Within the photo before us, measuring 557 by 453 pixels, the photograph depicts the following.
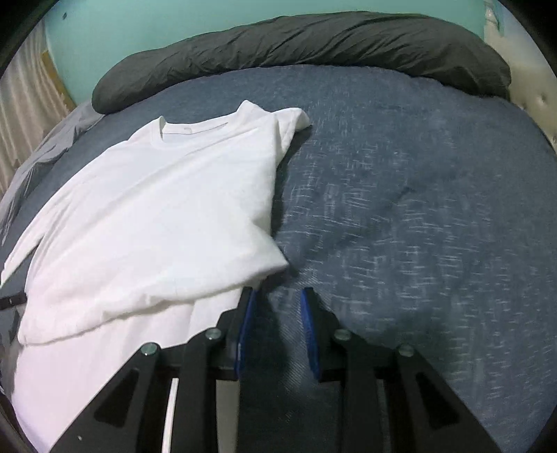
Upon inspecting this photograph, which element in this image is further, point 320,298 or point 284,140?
point 284,140

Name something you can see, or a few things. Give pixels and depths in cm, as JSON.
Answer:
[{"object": "shirt", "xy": [157, 208], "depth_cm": 16.7}]

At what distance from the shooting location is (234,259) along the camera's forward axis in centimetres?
12.4

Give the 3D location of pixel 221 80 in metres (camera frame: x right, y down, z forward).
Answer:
(-0.165, -0.467, 0.488)

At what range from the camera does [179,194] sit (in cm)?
17.0

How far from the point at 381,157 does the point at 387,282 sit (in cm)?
14.1

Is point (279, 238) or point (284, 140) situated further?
point (284, 140)

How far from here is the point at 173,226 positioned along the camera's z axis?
15.0cm

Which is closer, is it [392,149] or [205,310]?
[205,310]

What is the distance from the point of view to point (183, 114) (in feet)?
1.22

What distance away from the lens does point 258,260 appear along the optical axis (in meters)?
0.12

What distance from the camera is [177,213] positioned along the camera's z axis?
157mm

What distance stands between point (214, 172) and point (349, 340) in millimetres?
165

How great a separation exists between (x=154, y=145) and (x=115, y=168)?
7.9cm

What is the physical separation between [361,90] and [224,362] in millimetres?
466

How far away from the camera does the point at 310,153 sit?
0.706 feet

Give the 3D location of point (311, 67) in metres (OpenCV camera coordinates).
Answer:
(0.096, -0.486, 0.459)

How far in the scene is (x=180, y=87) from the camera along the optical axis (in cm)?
52.9
